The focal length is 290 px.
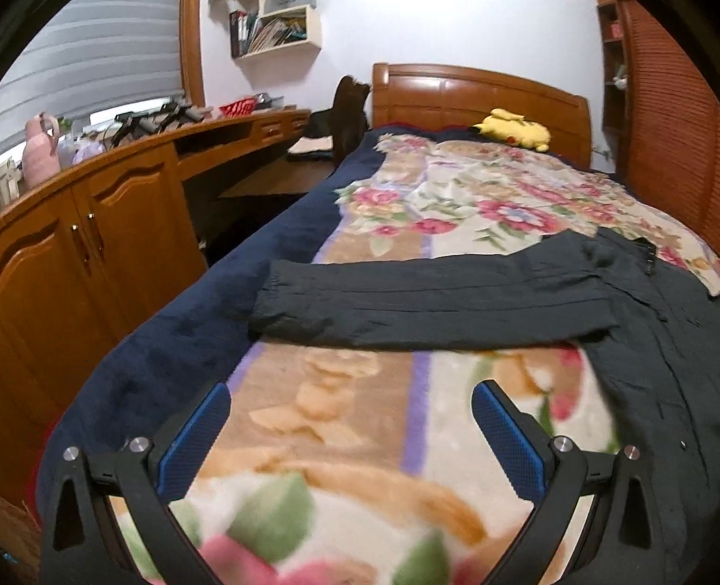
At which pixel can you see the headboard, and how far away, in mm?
[476,97], 1330 mm

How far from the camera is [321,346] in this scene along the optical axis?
25.9 cm

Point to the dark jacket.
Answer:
(659, 343)

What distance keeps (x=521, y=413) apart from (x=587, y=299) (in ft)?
0.922

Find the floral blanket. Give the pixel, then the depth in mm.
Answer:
[335, 409], 203 mm

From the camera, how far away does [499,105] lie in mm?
1313

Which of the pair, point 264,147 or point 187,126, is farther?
point 264,147

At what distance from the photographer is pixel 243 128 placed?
1066 mm

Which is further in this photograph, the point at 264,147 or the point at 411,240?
the point at 264,147

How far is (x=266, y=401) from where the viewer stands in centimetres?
20.4

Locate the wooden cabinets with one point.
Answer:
[88, 264]

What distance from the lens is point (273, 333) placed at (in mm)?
261

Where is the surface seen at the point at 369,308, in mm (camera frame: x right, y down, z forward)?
(9, 16, 283)

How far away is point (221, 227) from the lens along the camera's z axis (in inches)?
43.50

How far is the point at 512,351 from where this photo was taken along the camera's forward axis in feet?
0.795

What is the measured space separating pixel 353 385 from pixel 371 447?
0.189 feet

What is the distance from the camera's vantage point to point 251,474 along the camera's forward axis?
15.3 cm

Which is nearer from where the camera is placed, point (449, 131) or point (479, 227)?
point (479, 227)

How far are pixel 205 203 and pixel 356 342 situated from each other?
3.500 feet

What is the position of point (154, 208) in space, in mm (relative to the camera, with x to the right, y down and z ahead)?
(-592, -248, 655)

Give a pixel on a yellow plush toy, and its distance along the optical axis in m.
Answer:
[514,130], 1.208 m

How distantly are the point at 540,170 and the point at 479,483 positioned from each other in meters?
1.368
